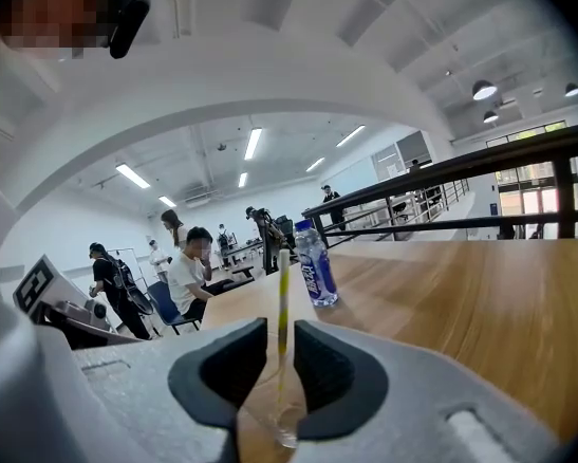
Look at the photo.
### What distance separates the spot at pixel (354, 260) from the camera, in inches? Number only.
23.5

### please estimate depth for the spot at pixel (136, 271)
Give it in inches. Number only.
129.8

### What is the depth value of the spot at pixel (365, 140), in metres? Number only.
4.782

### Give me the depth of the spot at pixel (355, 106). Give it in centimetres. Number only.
183.0

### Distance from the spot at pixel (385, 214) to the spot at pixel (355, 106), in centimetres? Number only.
264.5

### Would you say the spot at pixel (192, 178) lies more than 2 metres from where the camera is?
Yes.

